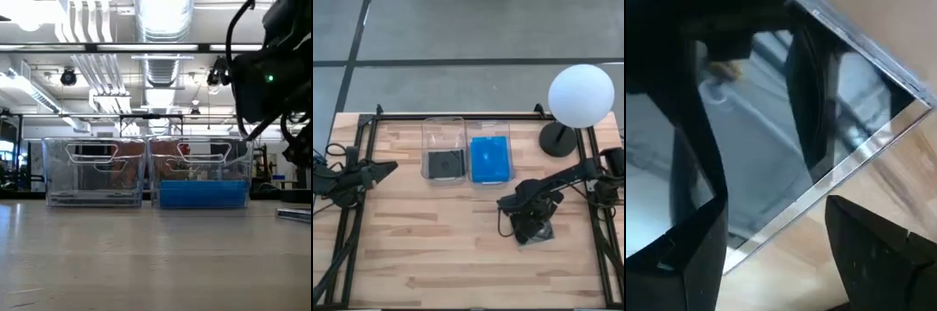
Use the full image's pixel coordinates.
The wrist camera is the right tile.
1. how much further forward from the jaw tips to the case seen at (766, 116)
0.3 inches
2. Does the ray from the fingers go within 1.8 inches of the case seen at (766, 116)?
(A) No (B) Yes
B
